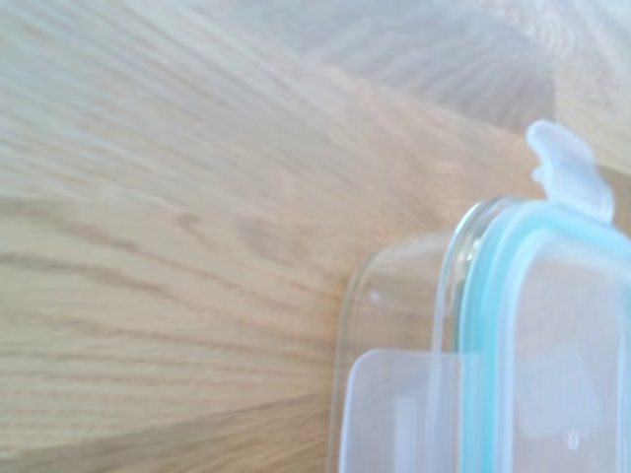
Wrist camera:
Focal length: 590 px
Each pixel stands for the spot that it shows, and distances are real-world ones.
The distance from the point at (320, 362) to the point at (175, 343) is 2.1 inches.
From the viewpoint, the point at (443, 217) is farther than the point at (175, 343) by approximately 3.6 inches.
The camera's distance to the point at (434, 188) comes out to 9.3 inches.
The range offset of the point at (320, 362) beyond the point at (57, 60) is 2.1 inches.
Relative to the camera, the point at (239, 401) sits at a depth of 6.3 inches.
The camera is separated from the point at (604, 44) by 15.4 inches.
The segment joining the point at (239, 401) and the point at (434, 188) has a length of 4.7 inches.
